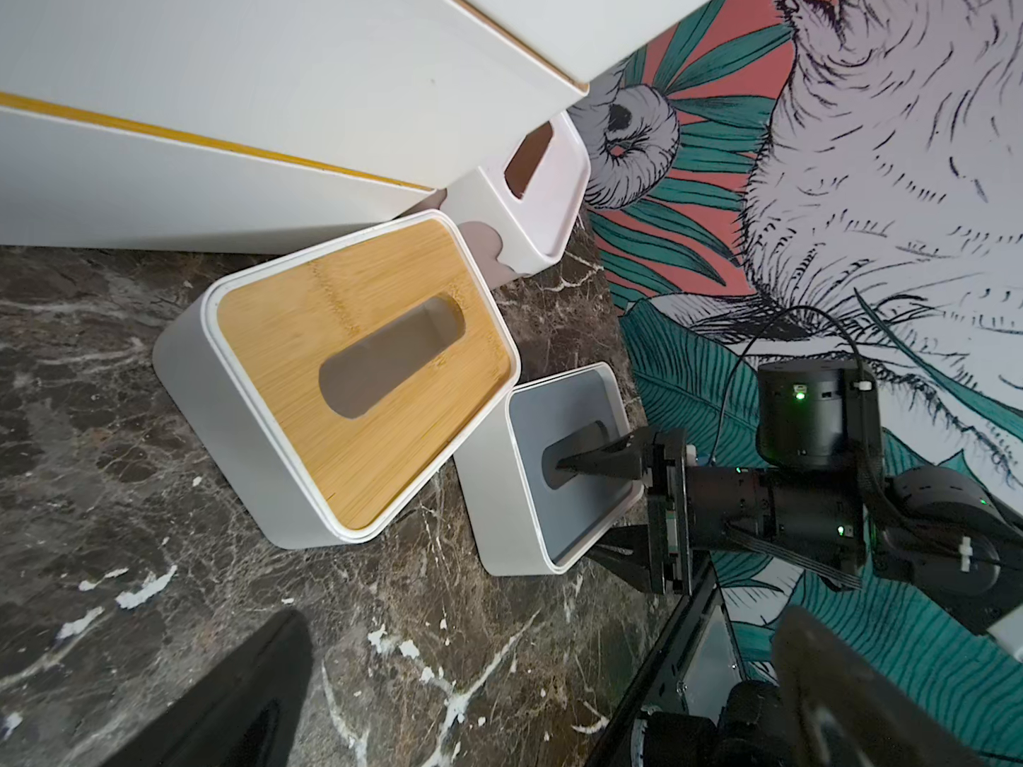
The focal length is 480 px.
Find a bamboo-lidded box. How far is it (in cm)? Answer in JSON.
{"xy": [338, 361], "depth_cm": 22.9}
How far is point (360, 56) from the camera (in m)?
0.15
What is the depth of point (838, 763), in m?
0.08
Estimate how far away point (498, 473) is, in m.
0.33
